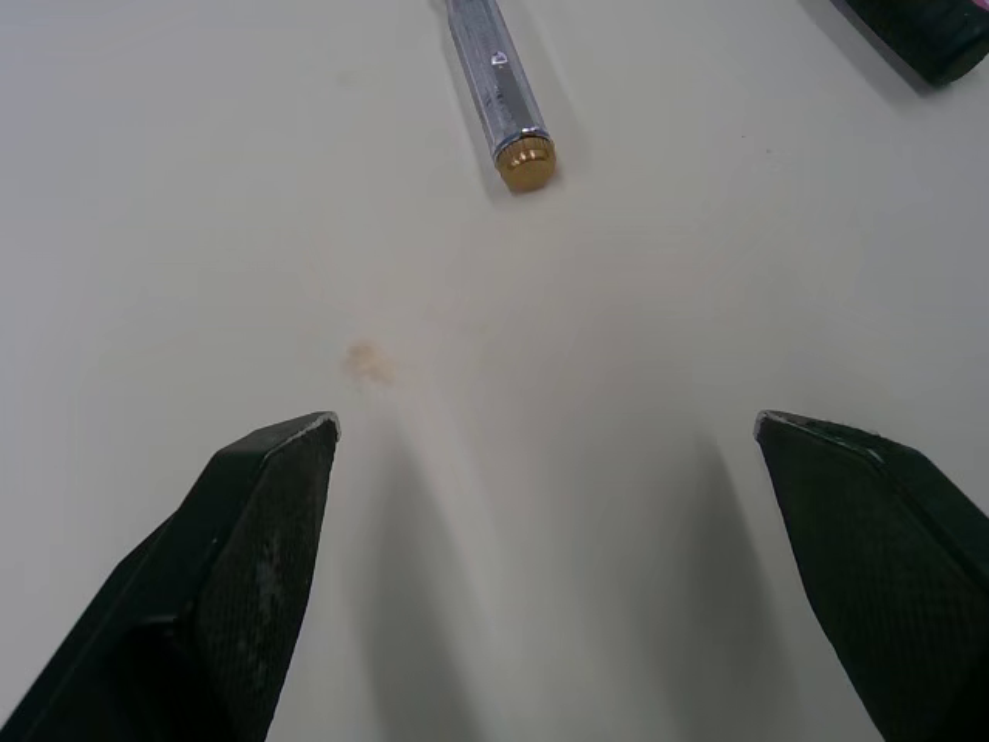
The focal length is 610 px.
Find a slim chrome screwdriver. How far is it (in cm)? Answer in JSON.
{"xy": [506, 85], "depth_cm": 14.6}
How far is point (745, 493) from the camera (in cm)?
11.5
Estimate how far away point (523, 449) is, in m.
0.127
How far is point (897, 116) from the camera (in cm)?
13.6
